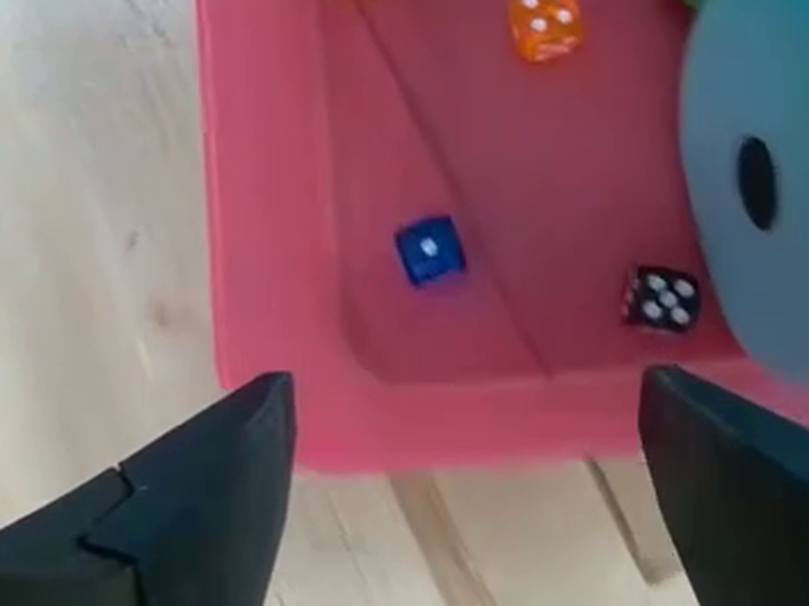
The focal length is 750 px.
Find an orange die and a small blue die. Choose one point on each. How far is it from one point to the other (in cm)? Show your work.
Orange die: at (547, 28), depth ≈ 17.8 cm
Small blue die: at (430, 250), depth ≈ 17.5 cm
Gap across the image ≈ 6.0 cm
Depth gap = 17.8 - 17.5 = 0.3 cm
Total distance = √(gap across the image² + depth gap²) = √(6.0² + 0.3²) = 6.0 cm
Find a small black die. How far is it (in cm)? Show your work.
Location: (663, 298)
Edges: (628, 293), (698, 304)
Size in the image = √((698 - 628)² + (304 - 293)²) = 71 px
Actual size ≈ 1.6 cm
Distance from the camera = focal length × actual size / size in the image = 750 × 1.6 / 71 = 16.9 cm
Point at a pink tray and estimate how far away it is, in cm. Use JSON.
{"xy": [385, 120], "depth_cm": 18.6}
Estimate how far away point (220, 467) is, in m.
0.075
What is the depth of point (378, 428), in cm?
17.4
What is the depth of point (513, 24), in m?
0.182
